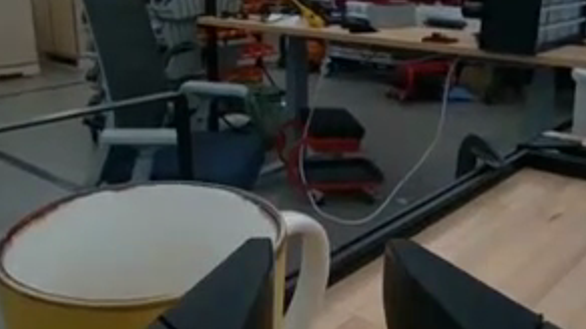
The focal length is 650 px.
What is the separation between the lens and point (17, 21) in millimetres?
4718

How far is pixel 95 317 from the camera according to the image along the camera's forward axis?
173 mm

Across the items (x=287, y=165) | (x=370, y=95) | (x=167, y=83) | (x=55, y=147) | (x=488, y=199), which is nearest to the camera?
(x=488, y=199)

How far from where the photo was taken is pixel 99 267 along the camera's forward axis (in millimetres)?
215

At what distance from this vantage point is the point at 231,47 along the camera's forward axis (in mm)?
3322

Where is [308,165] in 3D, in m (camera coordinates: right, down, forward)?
(0.062, 0.004, 2.823)

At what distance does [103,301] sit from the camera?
17.3 cm

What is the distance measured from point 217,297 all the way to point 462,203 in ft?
2.034

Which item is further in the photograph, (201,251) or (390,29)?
(390,29)

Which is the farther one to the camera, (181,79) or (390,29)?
(181,79)

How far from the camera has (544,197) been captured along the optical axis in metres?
0.667

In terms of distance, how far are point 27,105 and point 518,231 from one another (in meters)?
4.088

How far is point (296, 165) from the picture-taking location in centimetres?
282.4

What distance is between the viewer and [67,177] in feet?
10.191

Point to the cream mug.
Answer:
[119,287]

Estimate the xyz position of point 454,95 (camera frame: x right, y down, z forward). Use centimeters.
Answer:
(99.2, -42.7, 402.7)

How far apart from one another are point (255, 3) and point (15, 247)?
302.9 centimetres

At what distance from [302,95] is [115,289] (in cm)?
294.8
